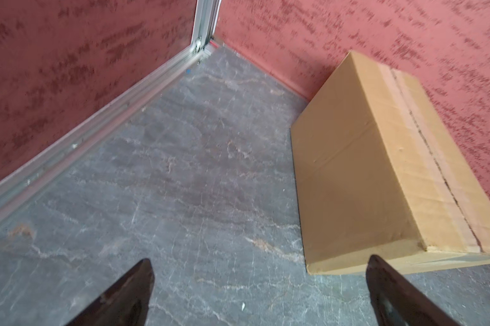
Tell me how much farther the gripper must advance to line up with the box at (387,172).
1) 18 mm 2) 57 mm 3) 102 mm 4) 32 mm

3) 102 mm

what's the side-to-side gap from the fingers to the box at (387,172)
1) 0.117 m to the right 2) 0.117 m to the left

1) 0.117 m to the right

